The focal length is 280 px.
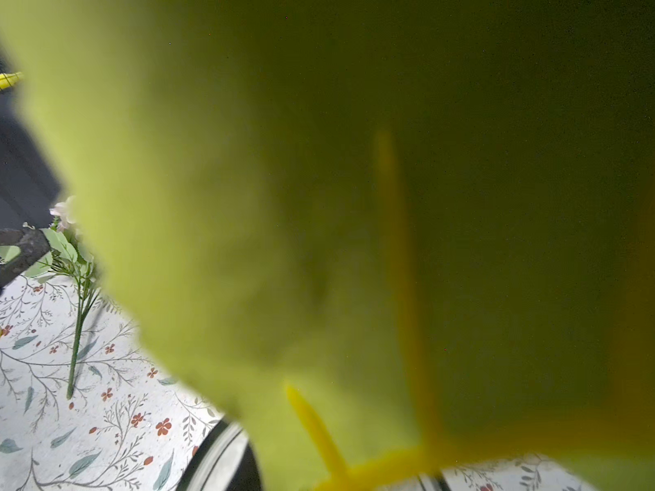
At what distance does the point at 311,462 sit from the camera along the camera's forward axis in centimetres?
6.7

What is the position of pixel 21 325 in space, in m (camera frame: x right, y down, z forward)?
(-0.477, 0.118, 0.382)

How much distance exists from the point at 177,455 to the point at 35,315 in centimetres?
34.7

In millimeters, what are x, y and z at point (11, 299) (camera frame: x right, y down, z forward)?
(-541, 87, 416)

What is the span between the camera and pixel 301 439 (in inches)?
2.91

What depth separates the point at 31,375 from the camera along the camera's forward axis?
0.33m

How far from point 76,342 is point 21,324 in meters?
0.14

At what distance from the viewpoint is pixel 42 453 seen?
276mm

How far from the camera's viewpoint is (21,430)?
29.0 cm

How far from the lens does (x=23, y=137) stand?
0.46 meters

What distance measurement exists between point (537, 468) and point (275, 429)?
0.31m

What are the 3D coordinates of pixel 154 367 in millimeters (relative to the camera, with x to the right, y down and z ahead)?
(-227, 149, 340)

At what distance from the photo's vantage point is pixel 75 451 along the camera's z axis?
0.910 feet

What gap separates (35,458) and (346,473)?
422 mm

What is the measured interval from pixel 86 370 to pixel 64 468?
0.344 ft

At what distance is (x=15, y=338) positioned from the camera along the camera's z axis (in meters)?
0.37

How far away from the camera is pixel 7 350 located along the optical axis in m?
0.35
